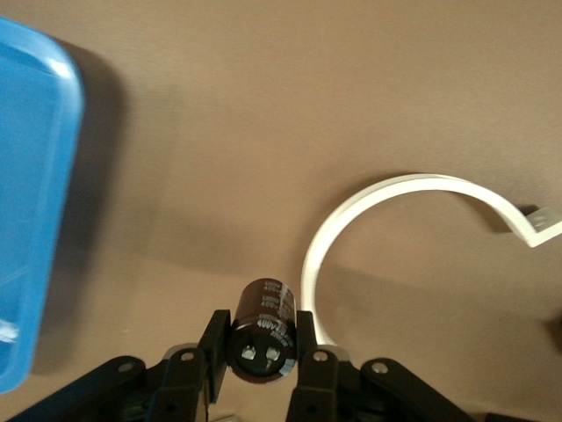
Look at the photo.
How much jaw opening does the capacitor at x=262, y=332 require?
about 0.026 m
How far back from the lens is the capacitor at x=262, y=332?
about 0.136 m
